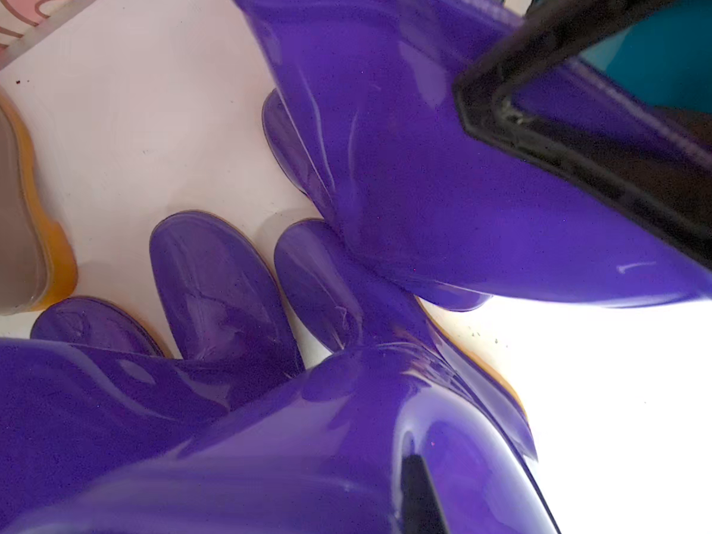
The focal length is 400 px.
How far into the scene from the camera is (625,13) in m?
0.065

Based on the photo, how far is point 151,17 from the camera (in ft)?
1.338

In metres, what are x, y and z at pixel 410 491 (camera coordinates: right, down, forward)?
(0.011, 0.042, 0.081)

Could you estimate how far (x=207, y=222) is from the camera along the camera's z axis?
0.337 meters

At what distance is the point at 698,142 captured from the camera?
0.246 ft

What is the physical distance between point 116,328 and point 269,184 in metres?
0.164

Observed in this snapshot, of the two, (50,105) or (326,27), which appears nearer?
(326,27)

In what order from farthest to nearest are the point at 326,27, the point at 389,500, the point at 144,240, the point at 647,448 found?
the point at 144,240
the point at 647,448
the point at 326,27
the point at 389,500

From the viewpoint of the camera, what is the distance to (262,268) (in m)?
0.339

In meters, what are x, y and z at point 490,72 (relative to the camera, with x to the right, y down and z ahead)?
(0.033, -0.044, 0.092)

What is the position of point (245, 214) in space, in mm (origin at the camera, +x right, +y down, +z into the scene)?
(-98, -46, 375)

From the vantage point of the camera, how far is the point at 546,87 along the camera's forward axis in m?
0.089

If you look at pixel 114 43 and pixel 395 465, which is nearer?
pixel 395 465

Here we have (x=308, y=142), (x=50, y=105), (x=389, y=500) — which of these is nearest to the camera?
(x=389, y=500)

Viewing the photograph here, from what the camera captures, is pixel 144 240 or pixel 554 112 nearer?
pixel 554 112

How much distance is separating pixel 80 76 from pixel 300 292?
0.993 feet

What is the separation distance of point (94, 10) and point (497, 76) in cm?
47.7

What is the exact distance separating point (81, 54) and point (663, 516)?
0.650 metres

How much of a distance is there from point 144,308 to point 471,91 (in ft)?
1.184

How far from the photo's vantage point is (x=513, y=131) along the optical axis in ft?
0.315

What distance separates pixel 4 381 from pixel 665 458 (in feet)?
1.356

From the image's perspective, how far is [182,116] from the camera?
1.289 feet

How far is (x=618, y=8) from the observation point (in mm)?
65
